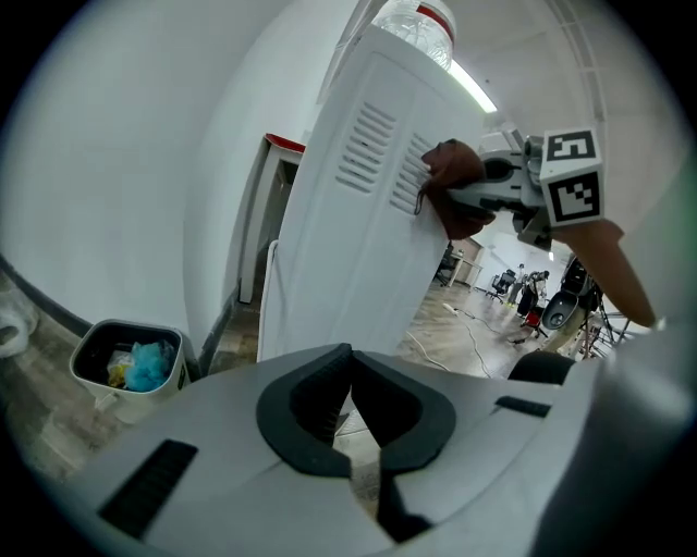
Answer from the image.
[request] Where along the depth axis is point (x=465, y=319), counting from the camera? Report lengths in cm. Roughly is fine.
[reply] 150 cm.
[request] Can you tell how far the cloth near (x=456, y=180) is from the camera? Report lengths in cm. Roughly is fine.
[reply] 16 cm.
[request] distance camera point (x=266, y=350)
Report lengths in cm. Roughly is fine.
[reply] 24 cm.
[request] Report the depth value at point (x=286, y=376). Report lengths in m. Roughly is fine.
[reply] 0.07 m.
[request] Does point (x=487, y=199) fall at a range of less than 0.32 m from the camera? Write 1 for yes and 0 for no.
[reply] 1
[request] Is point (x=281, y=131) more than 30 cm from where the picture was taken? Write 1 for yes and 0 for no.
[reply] 1
